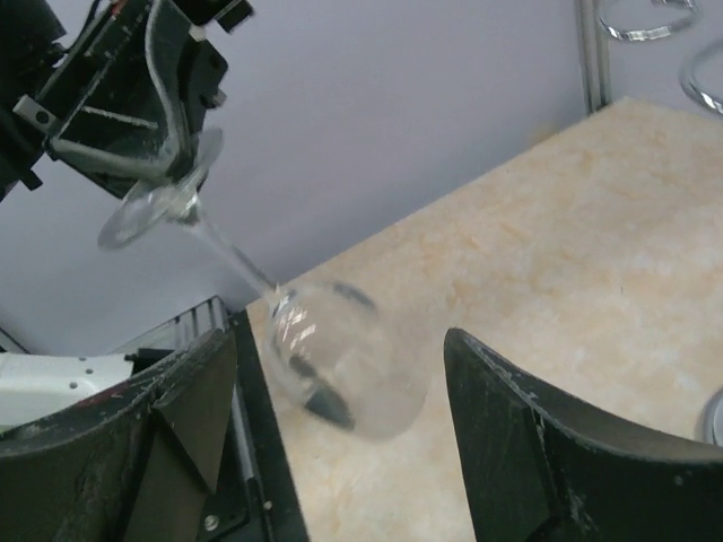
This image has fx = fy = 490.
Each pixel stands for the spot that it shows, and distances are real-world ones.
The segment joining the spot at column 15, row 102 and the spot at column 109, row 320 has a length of 53 cm.
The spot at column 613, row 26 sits 76 cm from the camera.
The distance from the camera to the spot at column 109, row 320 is 76 cm.
